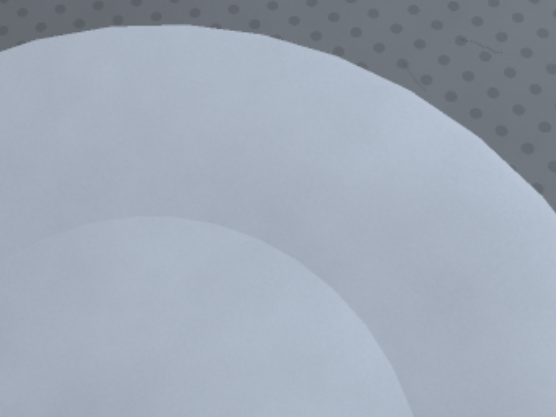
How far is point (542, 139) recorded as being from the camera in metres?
0.19

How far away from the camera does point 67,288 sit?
0.554 feet

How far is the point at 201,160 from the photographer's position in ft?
0.58

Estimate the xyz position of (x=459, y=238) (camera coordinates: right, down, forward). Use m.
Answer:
(0.049, 0.008, 0.167)

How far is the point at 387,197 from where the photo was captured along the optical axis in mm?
172

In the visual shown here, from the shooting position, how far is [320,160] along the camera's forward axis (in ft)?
0.57

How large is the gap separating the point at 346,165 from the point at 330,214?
0.01 m

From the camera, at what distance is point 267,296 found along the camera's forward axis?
0.17m

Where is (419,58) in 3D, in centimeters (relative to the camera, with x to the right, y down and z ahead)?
(4.5, -4.8, 20.1)

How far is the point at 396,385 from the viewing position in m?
0.16

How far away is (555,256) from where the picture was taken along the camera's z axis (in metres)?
0.16

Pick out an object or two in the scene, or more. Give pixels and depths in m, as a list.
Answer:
- plate [209, 298]: 0.169 m
